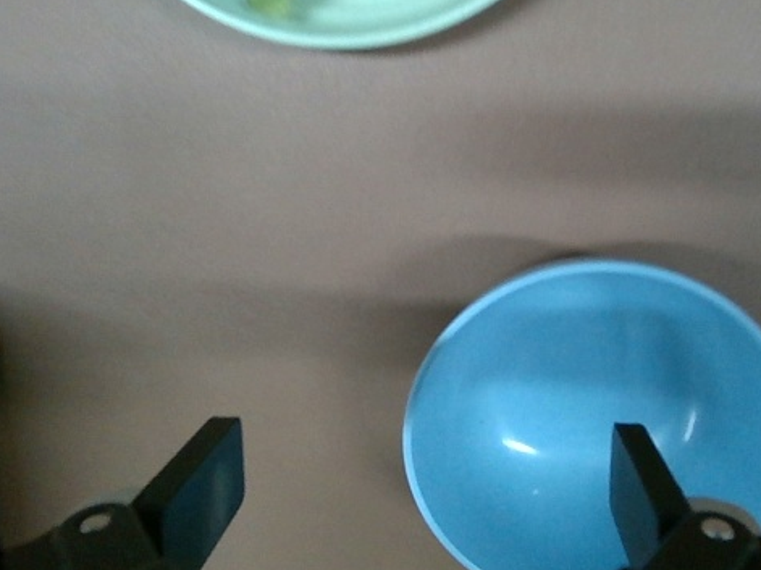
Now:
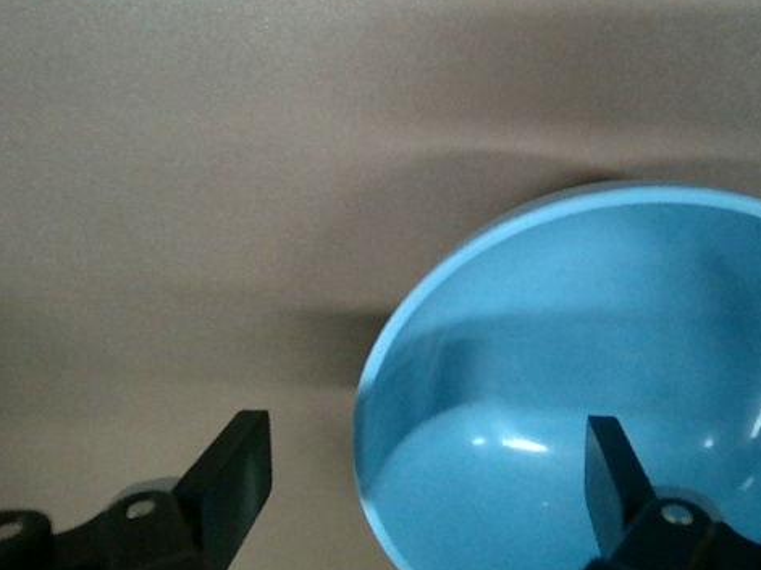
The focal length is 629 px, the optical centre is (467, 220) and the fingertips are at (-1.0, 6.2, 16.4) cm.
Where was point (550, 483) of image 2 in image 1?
[540, 476]
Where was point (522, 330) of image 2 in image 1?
[522, 363]
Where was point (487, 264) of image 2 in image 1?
[496, 311]
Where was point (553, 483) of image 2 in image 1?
[543, 476]
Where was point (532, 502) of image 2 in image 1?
[526, 490]
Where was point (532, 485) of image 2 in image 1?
[526, 476]
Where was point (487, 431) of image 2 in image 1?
[493, 432]
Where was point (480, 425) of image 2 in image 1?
[488, 427]
